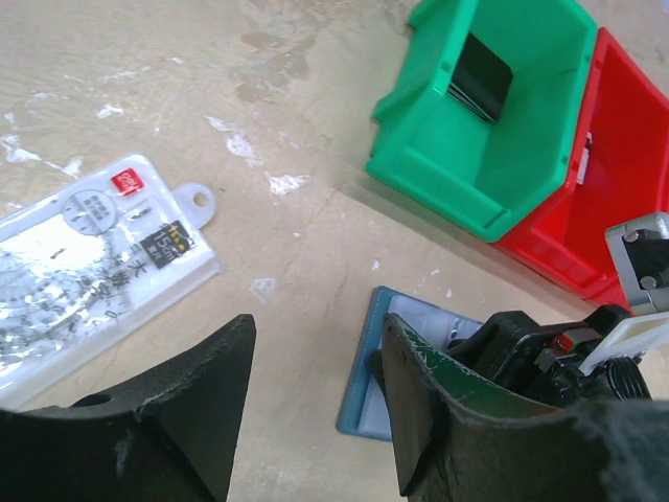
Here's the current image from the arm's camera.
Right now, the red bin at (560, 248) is 10.0 inches from the gripper tips.
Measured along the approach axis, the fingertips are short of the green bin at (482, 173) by 7.8 inches.
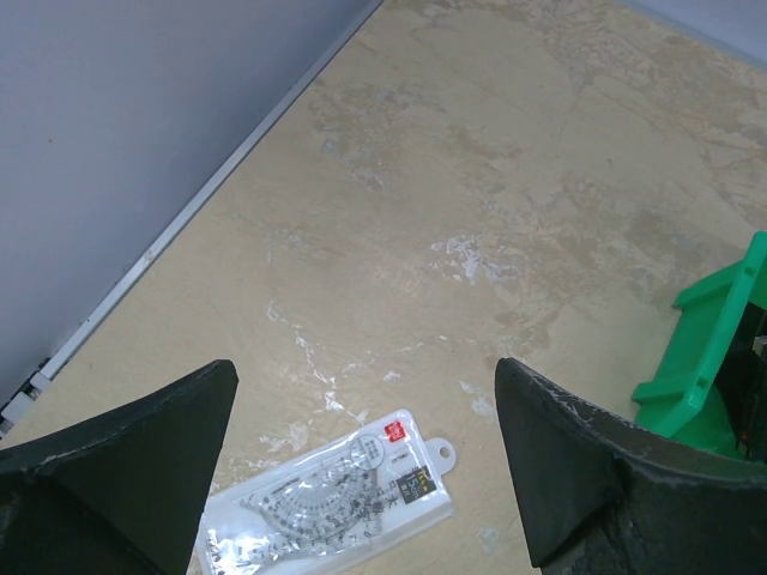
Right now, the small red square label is 8.4 inches from the gripper tips.
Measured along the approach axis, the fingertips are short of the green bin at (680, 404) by 2.4 inches.
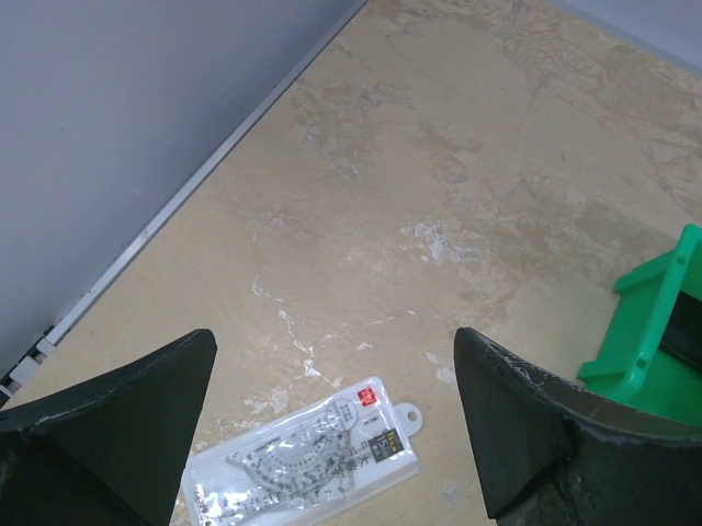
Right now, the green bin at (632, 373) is 9.7 inches from the gripper tips.
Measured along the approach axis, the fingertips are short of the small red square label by 3.0 inches.
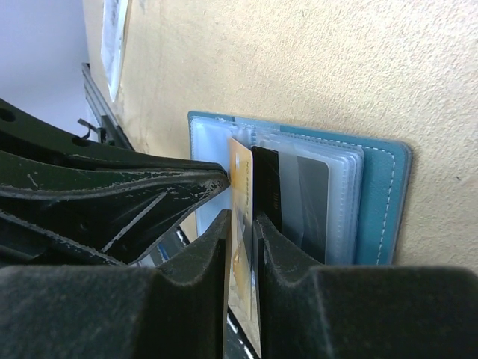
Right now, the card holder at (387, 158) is 3.0 inches from the gripper tips.
